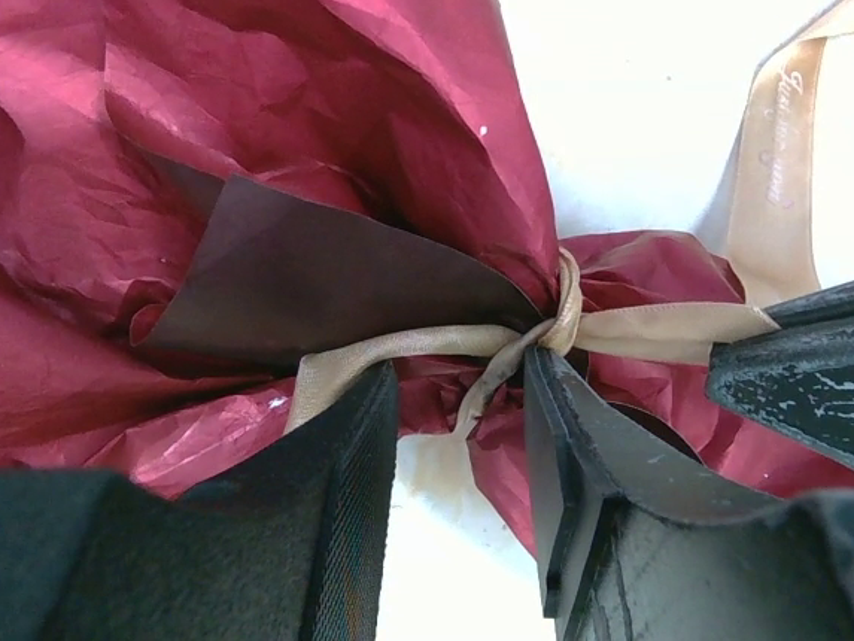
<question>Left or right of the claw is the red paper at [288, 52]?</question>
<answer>left</answer>
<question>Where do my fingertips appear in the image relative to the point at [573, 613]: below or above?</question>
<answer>above</answer>
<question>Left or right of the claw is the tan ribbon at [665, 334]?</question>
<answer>right</answer>
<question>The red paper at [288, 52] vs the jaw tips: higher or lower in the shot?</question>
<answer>higher</answer>
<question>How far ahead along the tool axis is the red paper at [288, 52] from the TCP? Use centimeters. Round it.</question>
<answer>around 4cm</answer>
